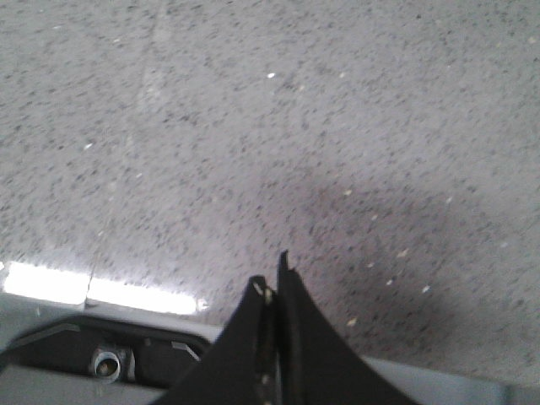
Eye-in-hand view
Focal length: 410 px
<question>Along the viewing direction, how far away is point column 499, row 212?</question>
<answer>Approx. 9.5 inches</answer>
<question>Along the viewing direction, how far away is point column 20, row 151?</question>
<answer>Approx. 9.2 inches</answer>
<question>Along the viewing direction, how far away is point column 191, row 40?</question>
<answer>Approx. 9.8 inches</answer>
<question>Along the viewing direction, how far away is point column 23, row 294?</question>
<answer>Approx. 8.6 inches</answer>
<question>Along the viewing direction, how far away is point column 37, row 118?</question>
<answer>Approx. 9.3 inches</answer>
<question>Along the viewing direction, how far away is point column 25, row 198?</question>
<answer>Approx. 9.0 inches</answer>
